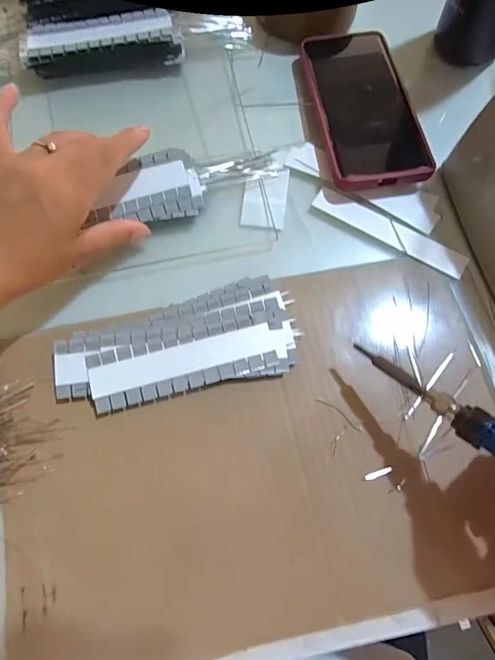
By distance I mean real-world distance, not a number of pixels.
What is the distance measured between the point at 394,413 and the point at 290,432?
72mm

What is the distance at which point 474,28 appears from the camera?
0.36m

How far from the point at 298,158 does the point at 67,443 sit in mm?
283

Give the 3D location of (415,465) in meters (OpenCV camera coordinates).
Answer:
(0.109, 0.088, 0.260)

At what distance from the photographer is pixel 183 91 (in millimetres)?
374

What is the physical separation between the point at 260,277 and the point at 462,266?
15.3 cm

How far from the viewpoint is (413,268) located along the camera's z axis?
303mm

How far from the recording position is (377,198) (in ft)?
1.06

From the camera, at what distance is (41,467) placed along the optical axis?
0.858 feet

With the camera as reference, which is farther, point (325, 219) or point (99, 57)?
point (99, 57)

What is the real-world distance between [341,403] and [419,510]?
0.265 feet

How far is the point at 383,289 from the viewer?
0.986ft

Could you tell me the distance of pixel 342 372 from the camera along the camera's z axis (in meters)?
0.28

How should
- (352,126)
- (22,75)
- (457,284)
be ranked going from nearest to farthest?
(457,284)
(352,126)
(22,75)

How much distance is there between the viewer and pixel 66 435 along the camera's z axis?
0.884 feet

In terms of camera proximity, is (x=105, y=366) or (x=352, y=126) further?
(x=352, y=126)

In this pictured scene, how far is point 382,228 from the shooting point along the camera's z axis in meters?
0.32

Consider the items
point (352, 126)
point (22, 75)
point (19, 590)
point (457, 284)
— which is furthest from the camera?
point (22, 75)

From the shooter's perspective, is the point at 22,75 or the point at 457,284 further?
the point at 22,75

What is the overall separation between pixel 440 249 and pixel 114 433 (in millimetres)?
274

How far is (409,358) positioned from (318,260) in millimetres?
98

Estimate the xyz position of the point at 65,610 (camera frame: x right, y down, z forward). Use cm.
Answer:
(-10.9, 16.8, 24.0)

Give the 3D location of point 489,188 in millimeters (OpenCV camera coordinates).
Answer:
(174, -102, 289)
